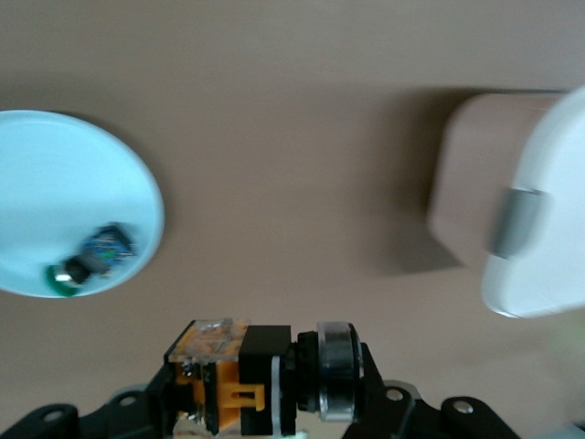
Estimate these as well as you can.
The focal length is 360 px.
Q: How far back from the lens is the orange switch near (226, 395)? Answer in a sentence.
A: The photo places the orange switch near (226, 395) at a depth of 11.4 cm.
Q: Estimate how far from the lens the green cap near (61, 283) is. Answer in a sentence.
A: From where the picture was taken, the green cap near (61, 283) is about 34.3 cm away.
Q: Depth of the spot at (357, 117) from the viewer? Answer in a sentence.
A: The spot at (357, 117) sits 38.9 cm from the camera.
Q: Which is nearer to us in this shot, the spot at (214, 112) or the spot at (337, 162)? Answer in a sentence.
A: Of the spot at (214, 112) and the spot at (337, 162), the shallower in depth is the spot at (214, 112).
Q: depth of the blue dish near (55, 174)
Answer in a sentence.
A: Seen from the camera, the blue dish near (55, 174) lies at a depth of 32.5 cm.
